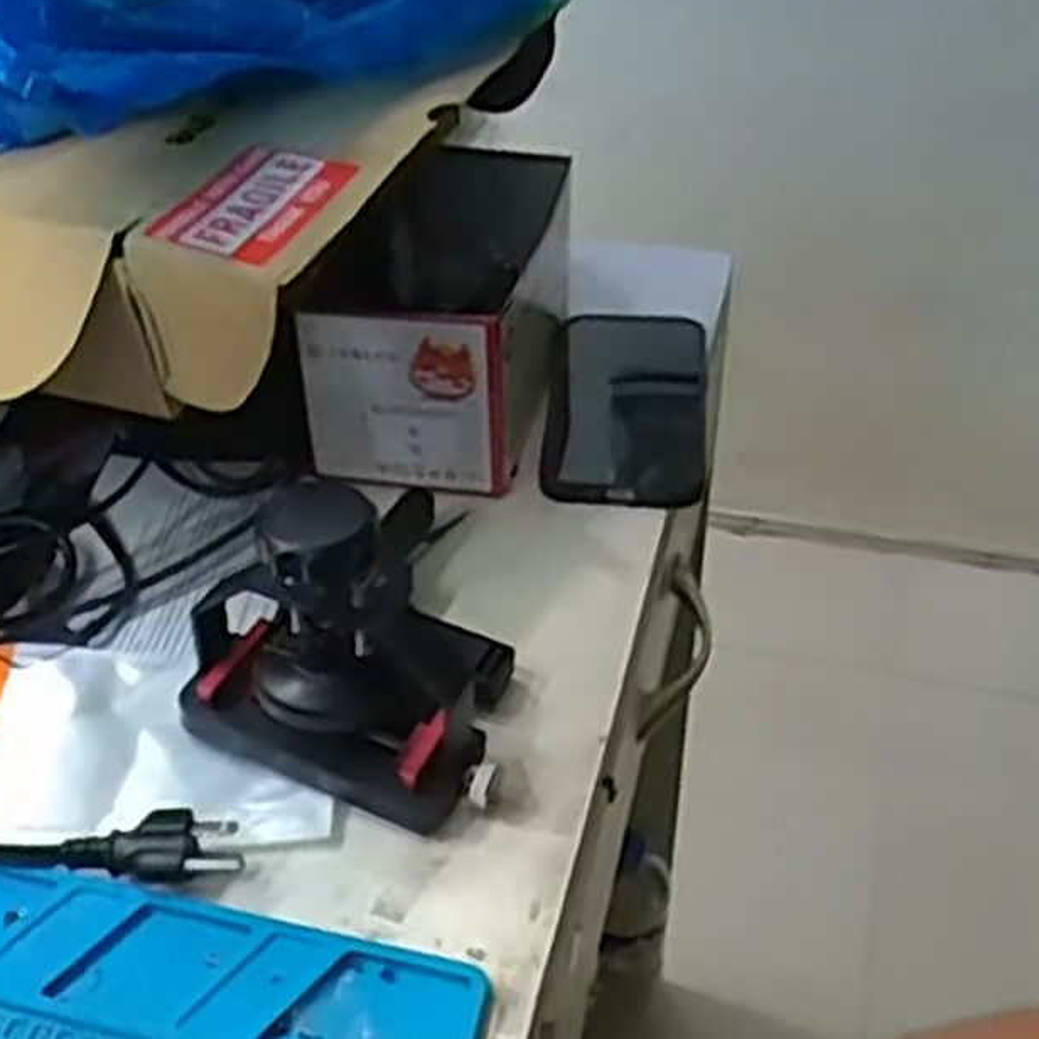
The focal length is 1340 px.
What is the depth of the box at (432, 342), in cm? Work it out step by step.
Opposite edges: (445, 144), (445, 492)
Real size ≈ 17.5 cm
Apparent size = 492 - 144 = 348 px
Depth = focal length · real size / apparent size = 1340 · 17.5 / 348 = 67.4 cm
